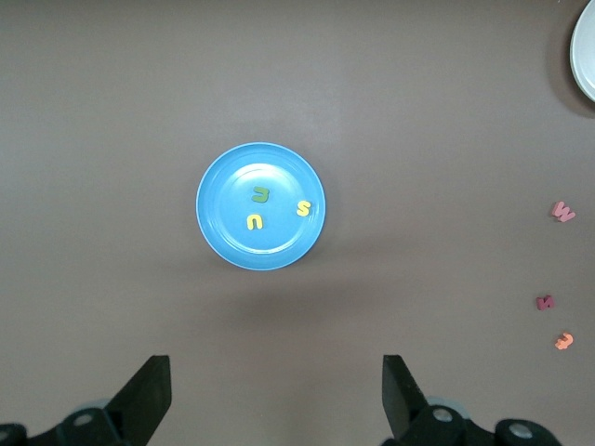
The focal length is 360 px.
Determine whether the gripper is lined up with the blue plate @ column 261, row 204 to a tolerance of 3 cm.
no
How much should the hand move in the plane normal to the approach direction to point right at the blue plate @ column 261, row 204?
left: 5.1 cm / up: 6.1 cm
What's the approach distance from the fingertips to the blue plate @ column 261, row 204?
approximately 41.2 cm
